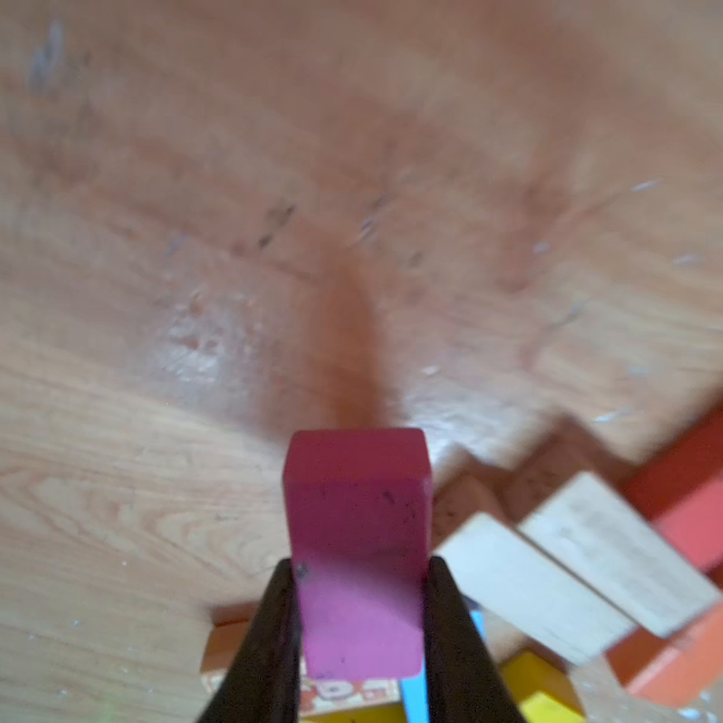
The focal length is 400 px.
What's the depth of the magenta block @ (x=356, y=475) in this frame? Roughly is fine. around 8 cm
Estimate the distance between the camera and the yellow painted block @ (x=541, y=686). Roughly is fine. around 15 cm
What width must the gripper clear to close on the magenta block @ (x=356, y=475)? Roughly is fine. around 3 cm
